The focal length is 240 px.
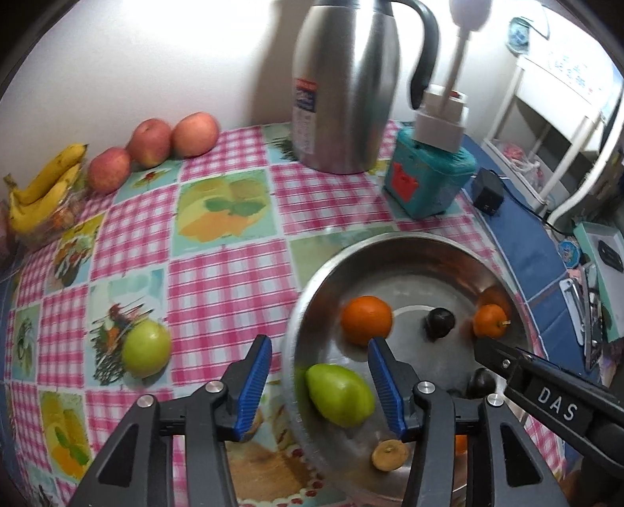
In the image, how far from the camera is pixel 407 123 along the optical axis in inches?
16.33

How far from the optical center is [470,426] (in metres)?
0.054

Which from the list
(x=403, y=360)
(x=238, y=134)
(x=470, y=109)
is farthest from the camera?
(x=470, y=109)

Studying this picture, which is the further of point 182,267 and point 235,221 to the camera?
point 235,221

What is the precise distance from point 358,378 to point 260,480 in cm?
11.6

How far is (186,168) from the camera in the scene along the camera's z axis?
12.01 inches

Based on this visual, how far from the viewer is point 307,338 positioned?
0.167m

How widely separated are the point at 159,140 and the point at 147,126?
0.036m

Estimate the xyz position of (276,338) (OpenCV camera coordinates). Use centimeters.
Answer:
(-2.9, 6.8, 18.7)

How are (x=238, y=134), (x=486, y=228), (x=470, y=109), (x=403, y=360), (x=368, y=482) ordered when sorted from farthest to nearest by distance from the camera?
(x=470, y=109) → (x=238, y=134) → (x=486, y=228) → (x=403, y=360) → (x=368, y=482)

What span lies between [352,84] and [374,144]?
0.301 ft

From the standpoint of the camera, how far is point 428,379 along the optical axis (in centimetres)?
17.1

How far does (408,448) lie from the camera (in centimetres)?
13.6

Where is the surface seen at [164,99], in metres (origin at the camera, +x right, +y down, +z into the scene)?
(-0.237, -0.255, 0.280)

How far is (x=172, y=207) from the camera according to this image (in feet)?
0.848

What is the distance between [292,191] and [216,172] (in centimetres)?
11.3

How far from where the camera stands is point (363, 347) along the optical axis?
186mm

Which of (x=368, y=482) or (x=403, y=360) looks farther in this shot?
(x=403, y=360)

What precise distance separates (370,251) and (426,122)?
0.135m

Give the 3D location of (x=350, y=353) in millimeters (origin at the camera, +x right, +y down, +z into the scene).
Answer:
(31, 80, 182)

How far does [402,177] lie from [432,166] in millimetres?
49

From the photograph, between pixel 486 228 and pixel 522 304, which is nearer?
pixel 522 304

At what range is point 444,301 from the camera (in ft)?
0.692
